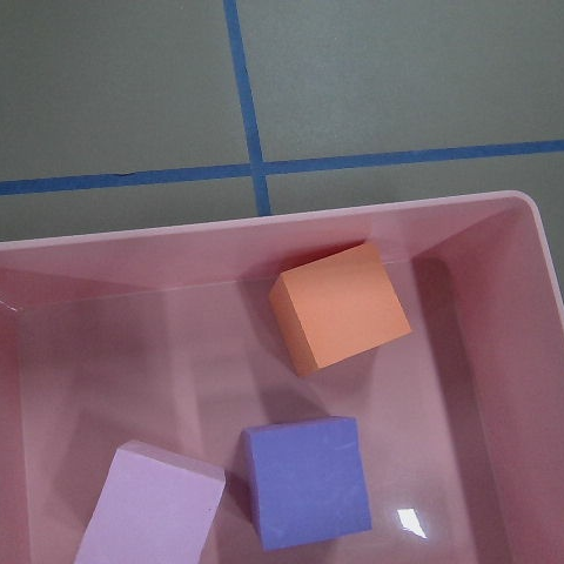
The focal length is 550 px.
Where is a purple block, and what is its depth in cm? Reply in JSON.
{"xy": [306, 464], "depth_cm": 30.4}
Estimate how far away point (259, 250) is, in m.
0.330
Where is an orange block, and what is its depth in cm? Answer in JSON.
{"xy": [337, 308], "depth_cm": 32.7}
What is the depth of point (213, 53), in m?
0.421
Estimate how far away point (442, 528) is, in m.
0.364
